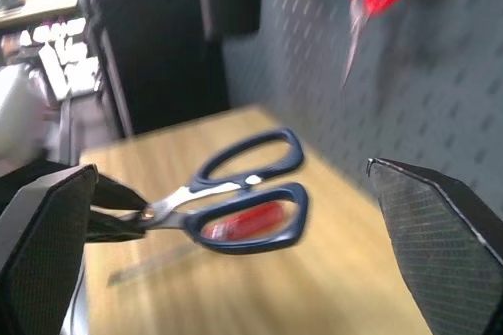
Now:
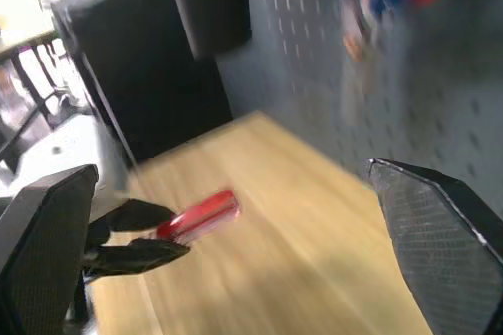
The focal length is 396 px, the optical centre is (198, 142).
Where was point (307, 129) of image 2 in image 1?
[295, 122]
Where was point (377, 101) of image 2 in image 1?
[355, 97]
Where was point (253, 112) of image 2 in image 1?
[251, 104]
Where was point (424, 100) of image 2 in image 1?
[391, 97]
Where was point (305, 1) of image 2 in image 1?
[309, 5]
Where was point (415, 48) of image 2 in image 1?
[389, 51]
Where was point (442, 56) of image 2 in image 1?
[408, 59]
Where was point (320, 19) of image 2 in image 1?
[319, 22]
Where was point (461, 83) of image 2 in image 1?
[419, 83]
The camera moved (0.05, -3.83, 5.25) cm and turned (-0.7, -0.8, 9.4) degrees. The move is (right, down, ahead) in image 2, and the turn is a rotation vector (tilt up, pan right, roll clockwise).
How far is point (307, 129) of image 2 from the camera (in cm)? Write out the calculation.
In image 1: (295, 122)
Lens distortion: small
With the camera's turn undone = (295, 122) rotated by (0.7, 0.8, -9.4) degrees = (296, 101)
Shift in y = 101 - 129 = -28 px
Pixels from centre = 101 - 142 = -41 px
Depth = (focal length * move down - pixels from centre * move ahead) / shift = (396 * (-3.83) - (-41) * 5.25) / (-28) = (-1516.68 - (-215.25)) / (-28) = -1301.43 / (-28) = 46.5 cm
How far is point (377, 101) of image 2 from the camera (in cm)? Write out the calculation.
In image 1: (355, 97)
Lens distortion: small
With the camera's turn undone = (355, 97) rotated by (0.7, 0.8, -9.4) degrees = (352, 66)
Shift in y = 66 - 101 = -35 px
Pixels from centre = 66 - 142 = -76 px
Depth = (focal length * move down - pixels from centre * move ahead) / shift = (396 * (-3.83) - (-76) * 5.25) / (-35) = (-1516.68 - (-399)) / (-35) = -1117.68 / (-35) = 31.9 cm
